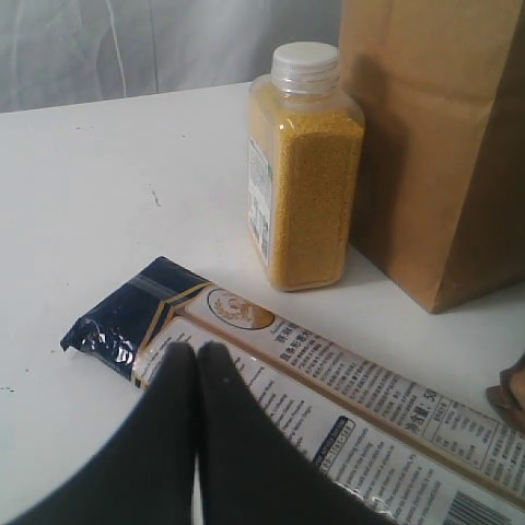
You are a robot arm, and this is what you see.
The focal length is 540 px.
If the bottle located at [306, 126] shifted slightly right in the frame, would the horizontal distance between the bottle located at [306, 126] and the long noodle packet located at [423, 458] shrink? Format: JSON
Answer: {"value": "yes"}
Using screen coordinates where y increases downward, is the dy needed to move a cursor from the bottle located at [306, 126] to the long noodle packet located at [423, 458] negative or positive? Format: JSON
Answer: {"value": "positive"}
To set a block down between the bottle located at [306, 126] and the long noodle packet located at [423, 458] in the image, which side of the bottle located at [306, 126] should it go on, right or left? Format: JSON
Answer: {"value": "right"}
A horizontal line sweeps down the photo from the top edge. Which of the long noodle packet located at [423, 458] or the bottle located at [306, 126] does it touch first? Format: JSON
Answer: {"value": "the bottle"}
